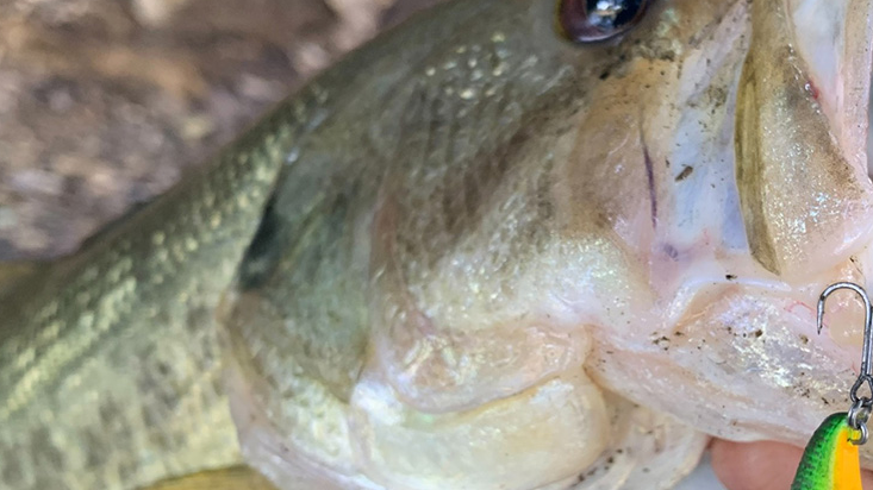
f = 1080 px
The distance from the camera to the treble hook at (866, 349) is 0.15 metres.
